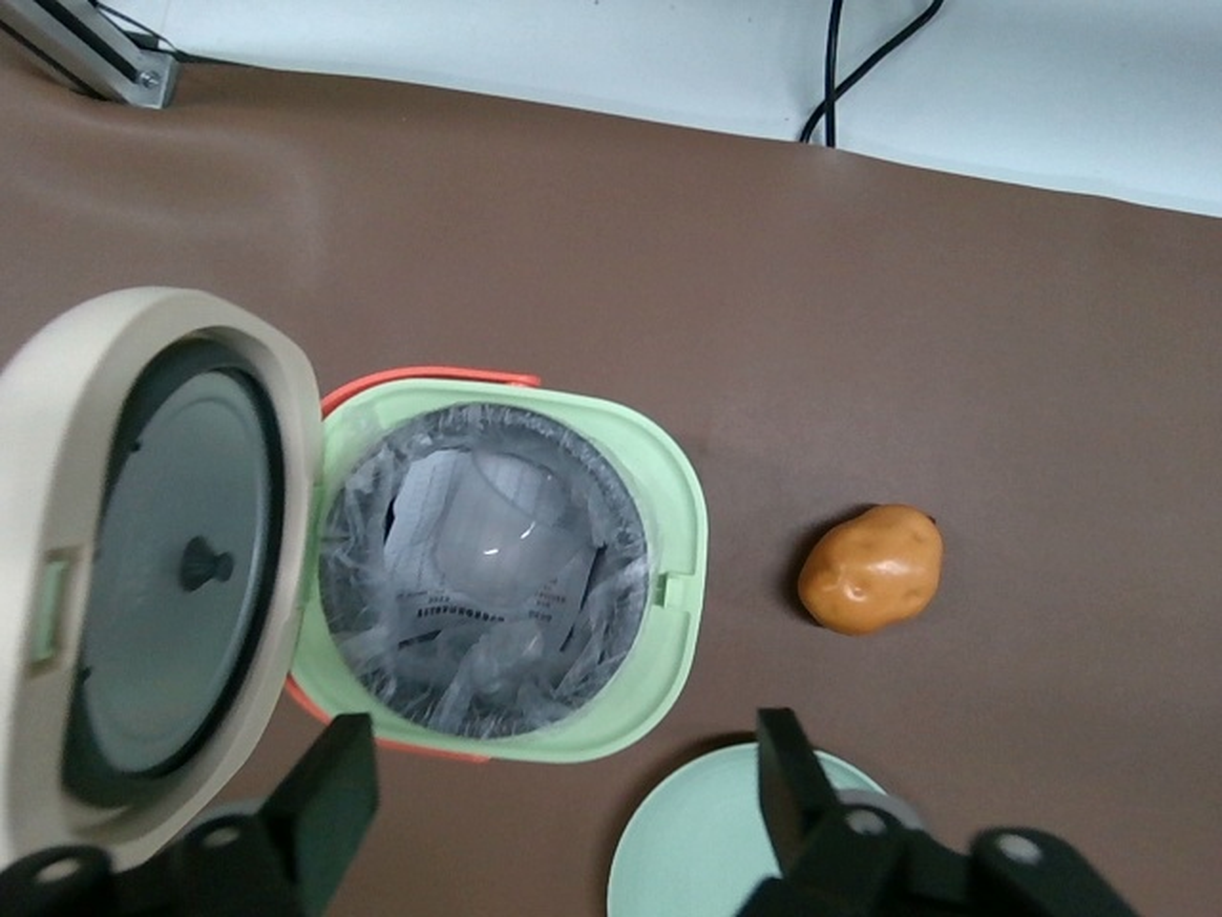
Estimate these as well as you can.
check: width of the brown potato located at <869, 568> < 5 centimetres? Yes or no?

no

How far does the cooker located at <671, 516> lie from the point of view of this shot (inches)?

12.1 inches

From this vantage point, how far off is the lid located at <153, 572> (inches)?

9.1 inches

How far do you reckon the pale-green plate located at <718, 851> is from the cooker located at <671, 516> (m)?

0.277 metres

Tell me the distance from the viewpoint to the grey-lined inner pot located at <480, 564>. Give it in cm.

31.1 centimetres

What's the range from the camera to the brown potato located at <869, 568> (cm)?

42.7 centimetres

